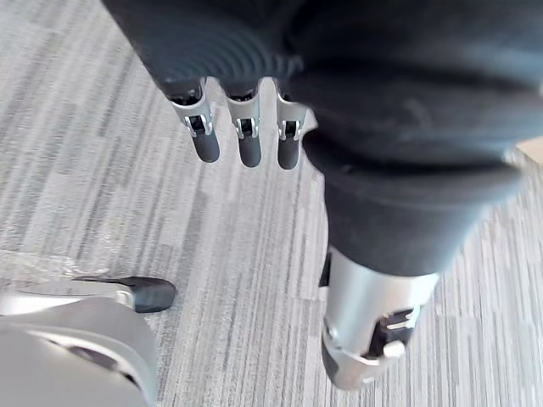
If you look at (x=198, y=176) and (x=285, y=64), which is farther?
(x=198, y=176)

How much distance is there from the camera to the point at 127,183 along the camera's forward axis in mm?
568

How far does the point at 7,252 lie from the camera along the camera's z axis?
18.19 inches

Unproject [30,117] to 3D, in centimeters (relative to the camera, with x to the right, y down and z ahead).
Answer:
(-51.1, -19.1, 52.3)

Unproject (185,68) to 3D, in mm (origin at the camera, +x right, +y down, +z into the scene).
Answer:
(-28, -42, 76)

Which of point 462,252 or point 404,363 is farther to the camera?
point 462,252

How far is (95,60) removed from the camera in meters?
0.602

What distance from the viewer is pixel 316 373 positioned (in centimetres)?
66.9

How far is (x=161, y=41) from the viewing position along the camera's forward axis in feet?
0.206

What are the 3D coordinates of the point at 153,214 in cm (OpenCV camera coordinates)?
(-27.8, 0.9, 57.0)

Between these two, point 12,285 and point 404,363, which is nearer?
point 12,285

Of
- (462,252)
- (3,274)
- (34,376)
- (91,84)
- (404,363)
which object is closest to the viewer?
(34,376)

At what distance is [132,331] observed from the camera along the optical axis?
0.915 feet

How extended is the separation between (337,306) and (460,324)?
4.305ft

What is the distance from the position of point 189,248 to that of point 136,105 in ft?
1.199

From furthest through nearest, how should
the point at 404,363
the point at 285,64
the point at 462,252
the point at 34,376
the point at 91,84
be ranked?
the point at 462,252 → the point at 404,363 → the point at 91,84 → the point at 34,376 → the point at 285,64

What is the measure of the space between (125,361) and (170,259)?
0.348 meters

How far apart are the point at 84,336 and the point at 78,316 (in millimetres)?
44

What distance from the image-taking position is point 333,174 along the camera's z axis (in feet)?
0.169

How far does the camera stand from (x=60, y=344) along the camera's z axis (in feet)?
0.681

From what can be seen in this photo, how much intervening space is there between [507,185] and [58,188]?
26.80 inches

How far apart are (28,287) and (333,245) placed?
635mm

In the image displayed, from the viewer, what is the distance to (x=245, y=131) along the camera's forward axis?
0.171m
